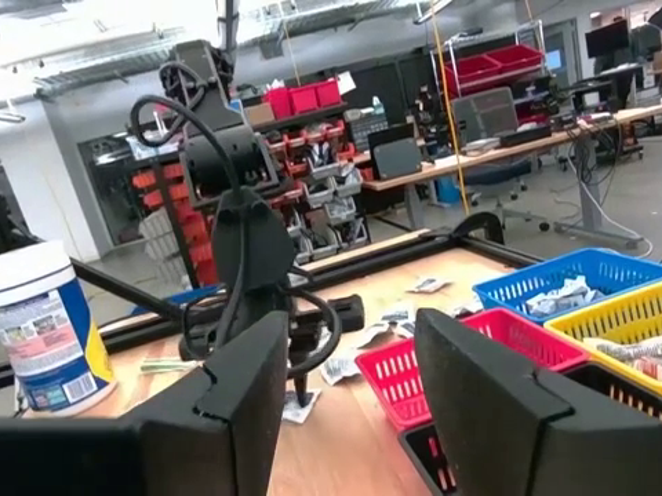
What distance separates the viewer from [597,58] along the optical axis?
464.5 cm

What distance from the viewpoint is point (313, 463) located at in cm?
36.9

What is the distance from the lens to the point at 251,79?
482.5cm

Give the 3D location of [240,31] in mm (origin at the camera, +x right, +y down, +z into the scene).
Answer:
(-958, -2293, 4667)

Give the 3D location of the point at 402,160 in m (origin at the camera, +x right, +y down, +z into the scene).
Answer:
(0.380, -0.473, 2.445)

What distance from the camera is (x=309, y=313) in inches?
16.53

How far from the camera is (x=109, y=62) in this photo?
15.077ft

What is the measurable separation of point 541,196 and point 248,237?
407.4cm

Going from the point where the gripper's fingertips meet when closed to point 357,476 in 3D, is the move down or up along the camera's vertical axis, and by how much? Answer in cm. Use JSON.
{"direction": "down", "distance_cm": 15.7}

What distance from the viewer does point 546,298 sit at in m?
0.459

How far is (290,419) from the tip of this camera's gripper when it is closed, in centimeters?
35.9

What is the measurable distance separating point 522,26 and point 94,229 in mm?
5324

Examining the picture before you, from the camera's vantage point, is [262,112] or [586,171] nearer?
[262,112]

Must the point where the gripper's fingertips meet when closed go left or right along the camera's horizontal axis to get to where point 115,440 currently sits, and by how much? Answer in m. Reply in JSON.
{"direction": "left", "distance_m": 0.021}

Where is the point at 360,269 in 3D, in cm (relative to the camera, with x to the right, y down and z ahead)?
(5.1, 3.8, 79.0)

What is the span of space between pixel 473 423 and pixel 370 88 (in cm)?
514.8

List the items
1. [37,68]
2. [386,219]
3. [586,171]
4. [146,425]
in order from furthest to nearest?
[37,68]
[386,219]
[586,171]
[146,425]

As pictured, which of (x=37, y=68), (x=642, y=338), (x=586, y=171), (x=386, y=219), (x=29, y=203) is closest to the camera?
(x=642, y=338)

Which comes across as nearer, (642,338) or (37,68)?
(642,338)

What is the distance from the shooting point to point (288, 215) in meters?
2.445

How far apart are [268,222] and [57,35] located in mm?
4755

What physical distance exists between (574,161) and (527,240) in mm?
631

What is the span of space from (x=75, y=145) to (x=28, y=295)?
5261 mm

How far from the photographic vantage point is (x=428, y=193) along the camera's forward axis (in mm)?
3954

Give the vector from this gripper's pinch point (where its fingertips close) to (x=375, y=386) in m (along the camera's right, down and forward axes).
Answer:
(0.032, 0.095, 0.260)

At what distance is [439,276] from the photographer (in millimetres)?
704
